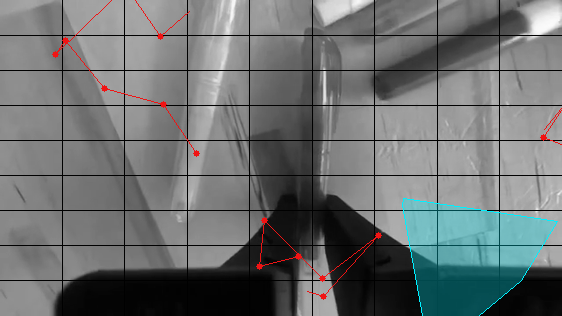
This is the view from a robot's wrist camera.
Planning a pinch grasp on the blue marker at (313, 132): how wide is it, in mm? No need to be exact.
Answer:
10 millimetres
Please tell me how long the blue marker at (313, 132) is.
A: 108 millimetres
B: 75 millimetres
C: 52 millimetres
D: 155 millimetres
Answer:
B: 75 millimetres
